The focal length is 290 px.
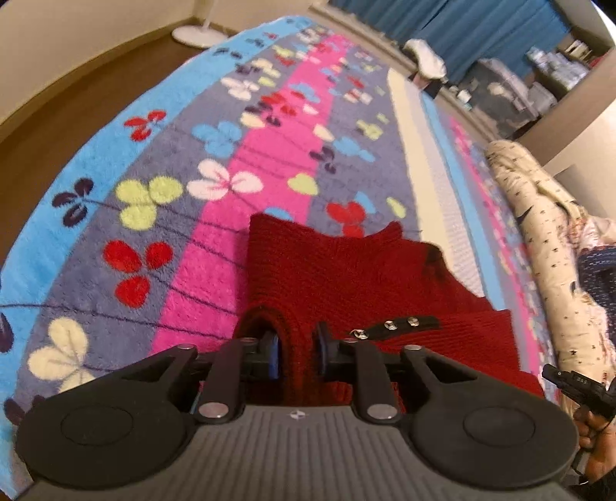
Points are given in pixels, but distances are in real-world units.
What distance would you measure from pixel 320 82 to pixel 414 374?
69.4 centimetres

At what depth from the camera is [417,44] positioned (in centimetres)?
153.6

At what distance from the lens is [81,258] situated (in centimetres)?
18.1

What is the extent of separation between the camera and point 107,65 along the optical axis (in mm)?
939

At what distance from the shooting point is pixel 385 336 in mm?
245

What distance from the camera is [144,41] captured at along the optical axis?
43.44 inches

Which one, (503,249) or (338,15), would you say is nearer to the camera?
(503,249)

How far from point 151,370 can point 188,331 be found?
135mm

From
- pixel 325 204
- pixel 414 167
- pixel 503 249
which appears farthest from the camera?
pixel 503 249

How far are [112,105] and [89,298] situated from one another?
1133 mm

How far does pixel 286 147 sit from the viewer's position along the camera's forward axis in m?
0.39

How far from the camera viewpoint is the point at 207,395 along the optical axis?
0.213 ft

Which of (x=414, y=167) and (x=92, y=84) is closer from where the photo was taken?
(x=414, y=167)

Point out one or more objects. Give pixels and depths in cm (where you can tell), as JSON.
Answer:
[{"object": "flowered bedspread", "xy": [162, 154], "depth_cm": 27.0}, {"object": "black snap strip", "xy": [397, 326], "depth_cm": 25.4}, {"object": "rolled cream quilt", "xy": [539, 231], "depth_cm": 85.3}, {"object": "small dark red knitted garment", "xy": [347, 278]}]

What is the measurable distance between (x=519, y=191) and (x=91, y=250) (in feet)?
4.78

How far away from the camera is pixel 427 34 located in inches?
67.49

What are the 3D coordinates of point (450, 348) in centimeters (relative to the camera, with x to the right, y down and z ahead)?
(16.9, 10.3, 28.0)

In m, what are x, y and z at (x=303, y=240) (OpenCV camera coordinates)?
(0.002, -0.015, 0.254)
